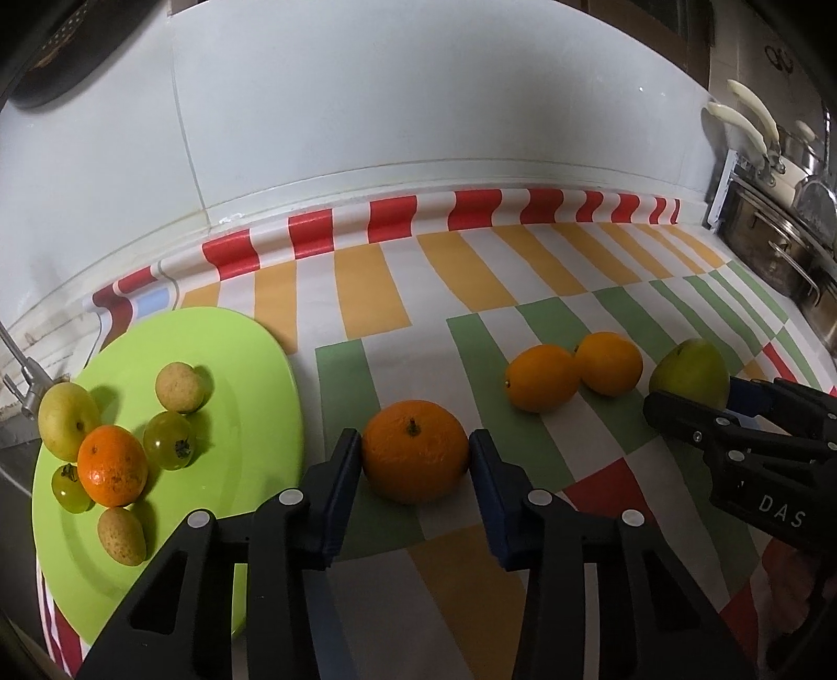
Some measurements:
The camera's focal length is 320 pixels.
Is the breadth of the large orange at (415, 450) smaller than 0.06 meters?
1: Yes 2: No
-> 1
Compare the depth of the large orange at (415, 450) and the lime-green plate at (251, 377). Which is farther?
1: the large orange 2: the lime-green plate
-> 2
